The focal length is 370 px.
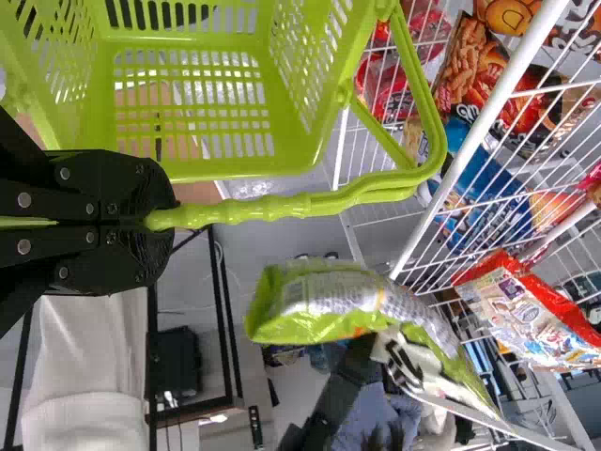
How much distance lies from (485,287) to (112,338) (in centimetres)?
113.9

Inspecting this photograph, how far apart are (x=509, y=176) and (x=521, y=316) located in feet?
0.709

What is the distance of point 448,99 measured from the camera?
0.567m

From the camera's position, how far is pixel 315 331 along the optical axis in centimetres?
27.5

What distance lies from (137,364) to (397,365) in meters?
1.251

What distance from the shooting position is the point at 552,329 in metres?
0.534

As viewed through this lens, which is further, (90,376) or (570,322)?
(90,376)

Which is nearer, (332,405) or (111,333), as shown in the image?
(332,405)

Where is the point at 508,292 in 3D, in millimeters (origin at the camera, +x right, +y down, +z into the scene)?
(315, 107, 553)

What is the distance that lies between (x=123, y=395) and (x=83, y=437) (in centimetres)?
17.1

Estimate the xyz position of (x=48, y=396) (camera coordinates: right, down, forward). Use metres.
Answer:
(-0.712, 0.494, 1.034)

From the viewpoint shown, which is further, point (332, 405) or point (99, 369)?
point (99, 369)

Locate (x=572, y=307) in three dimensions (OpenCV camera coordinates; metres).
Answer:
(0.397, 0.125, 0.531)

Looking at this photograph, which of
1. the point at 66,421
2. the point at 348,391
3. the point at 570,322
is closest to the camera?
the point at 348,391

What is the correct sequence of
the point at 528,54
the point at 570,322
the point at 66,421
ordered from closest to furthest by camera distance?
the point at 528,54 → the point at 570,322 → the point at 66,421

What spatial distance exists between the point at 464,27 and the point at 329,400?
493mm

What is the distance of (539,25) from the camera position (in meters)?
0.202

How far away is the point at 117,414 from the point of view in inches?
43.94

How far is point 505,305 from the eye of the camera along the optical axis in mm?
566

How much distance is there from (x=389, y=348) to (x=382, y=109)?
50.1 cm

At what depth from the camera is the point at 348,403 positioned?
314 mm

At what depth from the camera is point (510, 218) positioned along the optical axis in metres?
0.545

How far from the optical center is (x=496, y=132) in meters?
0.540
